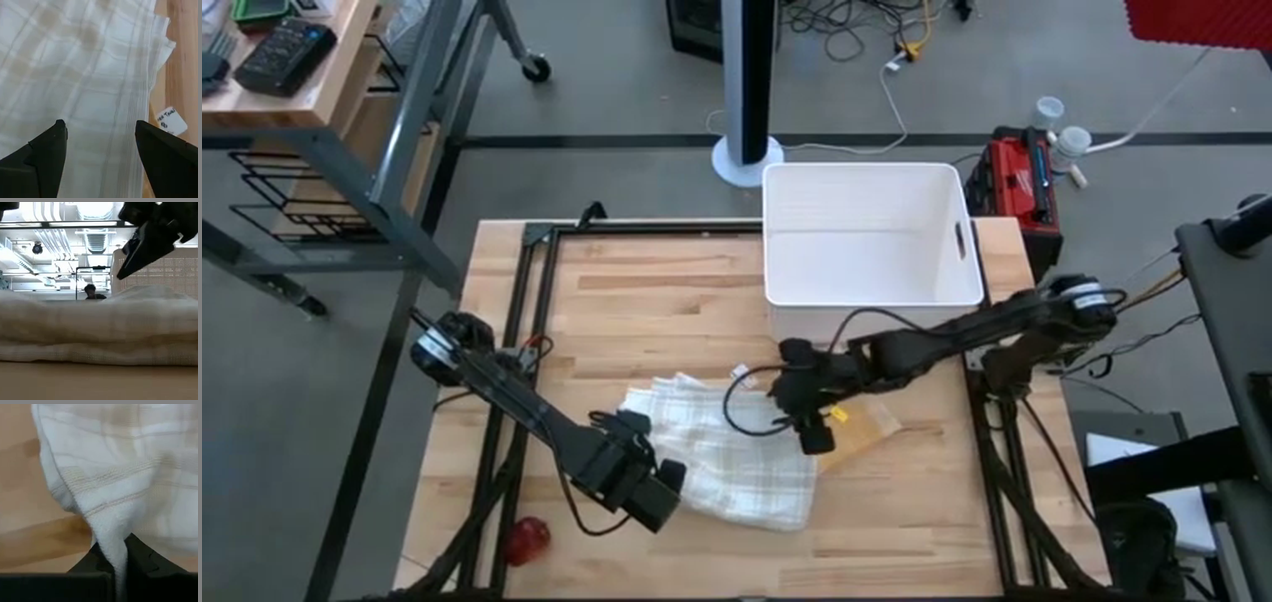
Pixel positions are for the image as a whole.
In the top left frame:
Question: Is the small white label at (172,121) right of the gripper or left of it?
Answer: Right, judging by the image.

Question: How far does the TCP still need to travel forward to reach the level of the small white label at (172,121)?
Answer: Something like 4.4 inches.

